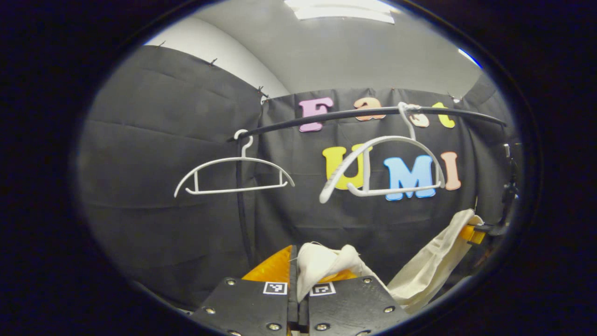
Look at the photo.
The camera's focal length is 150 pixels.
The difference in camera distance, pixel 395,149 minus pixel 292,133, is -12.1 inches.
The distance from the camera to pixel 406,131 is 31.6 inches.
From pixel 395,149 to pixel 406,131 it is 7.2 inches.
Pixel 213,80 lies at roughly 32.0 inches from the camera.
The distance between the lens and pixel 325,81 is 95.9 inches.
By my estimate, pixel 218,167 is 33.6 inches from the camera.
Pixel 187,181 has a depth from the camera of 25.3 inches.
